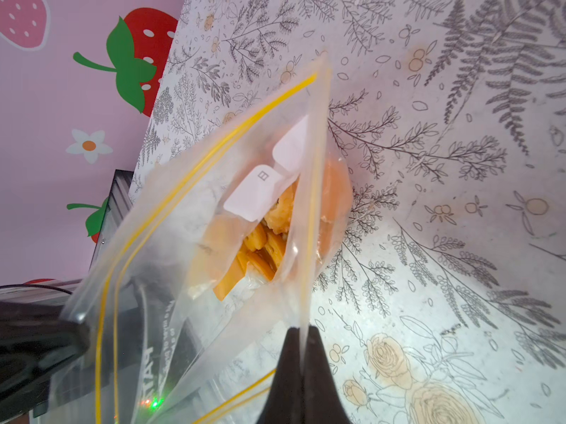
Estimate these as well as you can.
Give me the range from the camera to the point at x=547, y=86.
111 mm
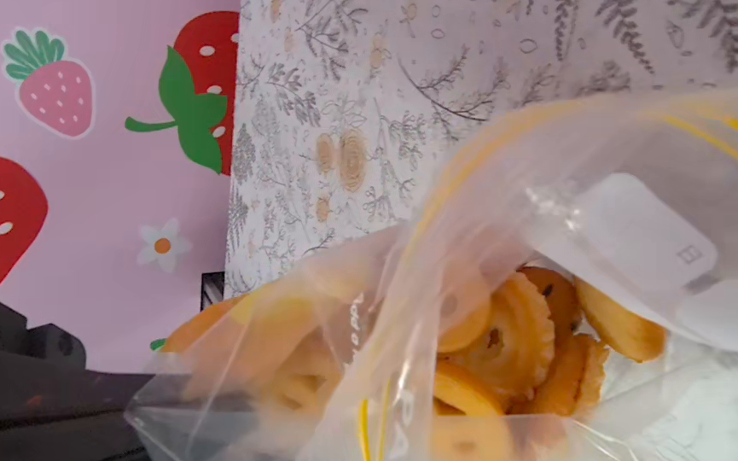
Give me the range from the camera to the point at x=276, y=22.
497 mm
